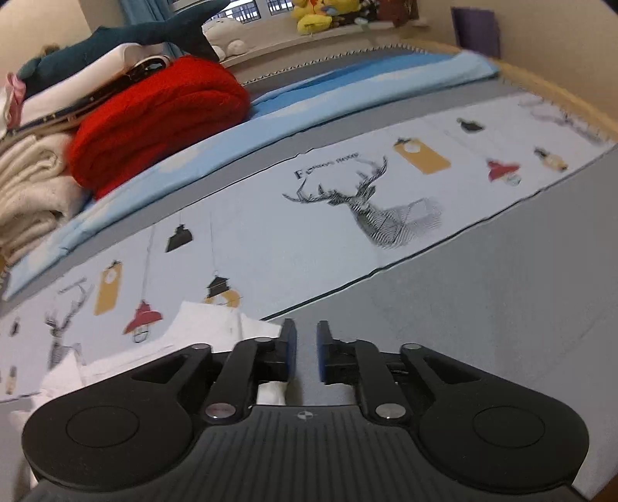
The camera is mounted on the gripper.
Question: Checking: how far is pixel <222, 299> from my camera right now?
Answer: 35.3 cm

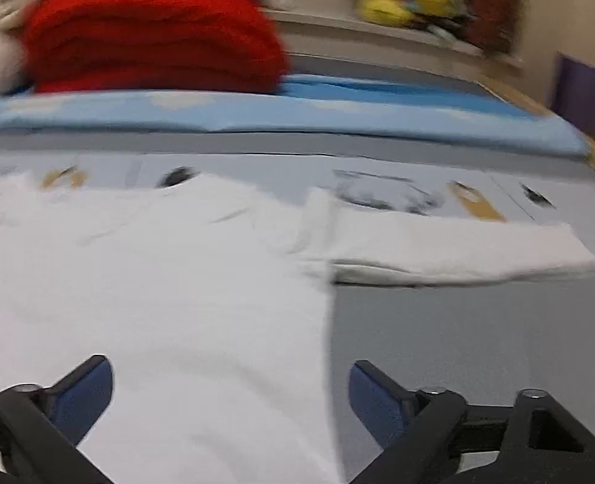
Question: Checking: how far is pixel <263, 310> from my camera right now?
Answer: 40.9 cm

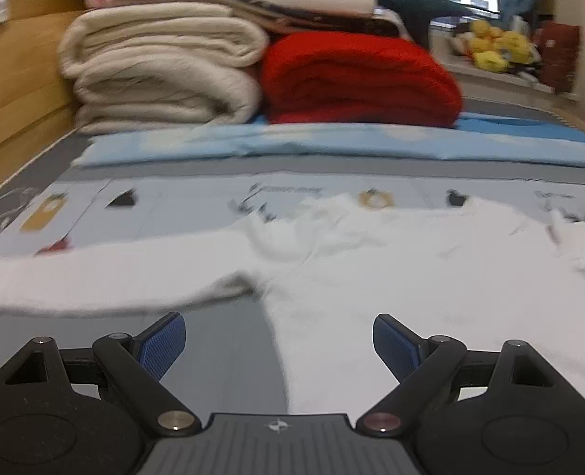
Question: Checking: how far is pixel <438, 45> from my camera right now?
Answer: 181.7 cm

